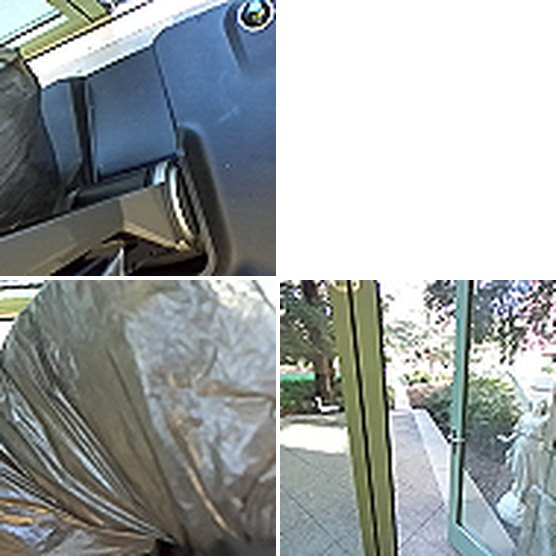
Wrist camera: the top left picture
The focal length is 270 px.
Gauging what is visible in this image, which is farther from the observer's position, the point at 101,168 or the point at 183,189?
the point at 101,168

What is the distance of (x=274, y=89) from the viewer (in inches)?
14.66

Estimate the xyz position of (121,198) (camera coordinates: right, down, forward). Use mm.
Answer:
(-15, 60, 267)

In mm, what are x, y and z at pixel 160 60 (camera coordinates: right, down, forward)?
(41, -142, 482)

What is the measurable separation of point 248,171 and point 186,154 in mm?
94

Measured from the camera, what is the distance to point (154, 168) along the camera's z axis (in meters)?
0.36

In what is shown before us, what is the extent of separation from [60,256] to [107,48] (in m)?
0.72

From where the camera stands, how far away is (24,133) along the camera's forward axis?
285 mm

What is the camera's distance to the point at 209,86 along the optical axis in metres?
0.42

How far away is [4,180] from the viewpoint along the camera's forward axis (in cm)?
27.8

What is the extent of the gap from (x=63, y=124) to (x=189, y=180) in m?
0.31

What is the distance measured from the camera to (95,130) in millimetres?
547

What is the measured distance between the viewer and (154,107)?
48.4 centimetres

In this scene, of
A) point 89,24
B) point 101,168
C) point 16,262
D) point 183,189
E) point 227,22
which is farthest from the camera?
point 89,24

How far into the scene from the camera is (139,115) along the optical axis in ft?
1.64

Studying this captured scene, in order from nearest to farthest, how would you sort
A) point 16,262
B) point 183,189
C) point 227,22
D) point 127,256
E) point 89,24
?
point 16,262 < point 127,256 < point 183,189 < point 227,22 < point 89,24

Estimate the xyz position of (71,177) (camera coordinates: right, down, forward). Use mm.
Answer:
(-119, 72, 503)

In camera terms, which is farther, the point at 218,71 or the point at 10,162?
the point at 218,71

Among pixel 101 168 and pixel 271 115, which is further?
pixel 101 168

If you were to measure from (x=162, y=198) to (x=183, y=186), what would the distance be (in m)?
0.04

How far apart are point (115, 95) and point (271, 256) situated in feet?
1.29

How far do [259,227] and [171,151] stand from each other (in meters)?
0.18

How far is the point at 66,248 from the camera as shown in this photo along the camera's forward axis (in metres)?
0.19
